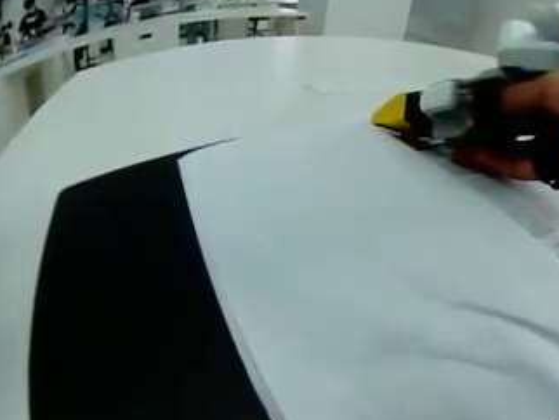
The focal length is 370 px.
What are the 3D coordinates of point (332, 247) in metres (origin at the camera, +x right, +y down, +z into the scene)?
(0.029, 0.020, 0.197)

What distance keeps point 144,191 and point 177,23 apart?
2109 millimetres

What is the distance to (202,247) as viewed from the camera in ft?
0.673

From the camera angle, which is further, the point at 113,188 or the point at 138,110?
the point at 138,110

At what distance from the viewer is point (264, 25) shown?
15.713 ft

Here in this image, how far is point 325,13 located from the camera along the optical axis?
8.265ft

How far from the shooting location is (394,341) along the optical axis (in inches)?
5.61

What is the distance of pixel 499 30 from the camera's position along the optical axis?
233.2 cm

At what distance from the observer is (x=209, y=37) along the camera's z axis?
4408mm

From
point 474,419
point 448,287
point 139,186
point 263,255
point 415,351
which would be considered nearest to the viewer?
point 474,419

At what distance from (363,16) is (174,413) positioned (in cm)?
302.5

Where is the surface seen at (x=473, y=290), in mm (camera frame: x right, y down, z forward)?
(96, 39, 161)

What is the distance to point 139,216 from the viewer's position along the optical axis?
0.783 ft

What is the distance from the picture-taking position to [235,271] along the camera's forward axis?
0.187m

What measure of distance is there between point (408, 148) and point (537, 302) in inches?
7.11

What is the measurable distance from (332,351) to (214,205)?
132mm

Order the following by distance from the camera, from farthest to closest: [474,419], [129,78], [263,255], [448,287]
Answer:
1. [129,78]
2. [263,255]
3. [448,287]
4. [474,419]

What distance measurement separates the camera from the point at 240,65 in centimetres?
61.9

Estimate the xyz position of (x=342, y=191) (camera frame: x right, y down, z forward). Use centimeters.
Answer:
(4.2, -1.2, 24.3)

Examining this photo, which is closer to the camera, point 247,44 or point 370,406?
point 370,406

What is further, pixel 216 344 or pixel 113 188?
pixel 113 188

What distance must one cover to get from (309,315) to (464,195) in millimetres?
151

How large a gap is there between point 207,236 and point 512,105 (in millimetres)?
215
